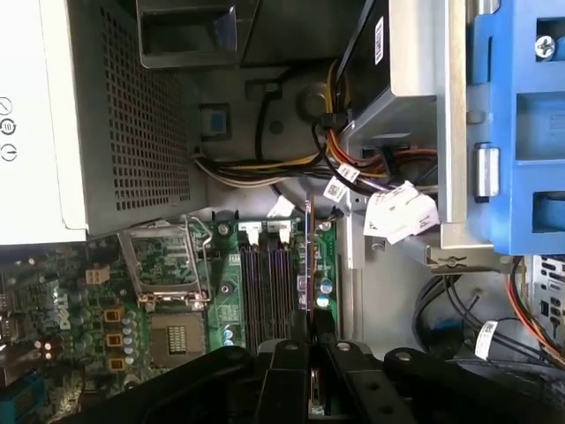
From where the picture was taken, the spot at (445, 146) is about 0.095 m away.
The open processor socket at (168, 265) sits 0.252 m from the camera.
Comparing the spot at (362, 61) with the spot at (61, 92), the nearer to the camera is the spot at (61, 92).
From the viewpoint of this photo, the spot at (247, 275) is 0.246 m away.
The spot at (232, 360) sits 0.105 m from the camera.
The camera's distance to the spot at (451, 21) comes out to 0.092 m.
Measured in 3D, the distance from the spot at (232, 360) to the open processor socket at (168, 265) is 0.162 m.
